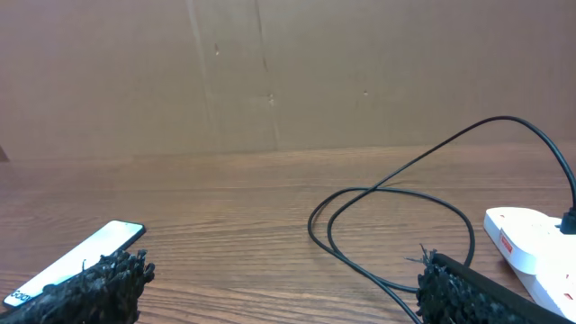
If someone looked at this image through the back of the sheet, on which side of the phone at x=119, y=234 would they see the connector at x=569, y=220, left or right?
left
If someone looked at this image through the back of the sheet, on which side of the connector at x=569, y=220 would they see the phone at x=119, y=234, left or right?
right
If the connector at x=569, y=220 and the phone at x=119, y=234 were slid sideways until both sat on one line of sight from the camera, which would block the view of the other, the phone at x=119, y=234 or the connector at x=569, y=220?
the connector
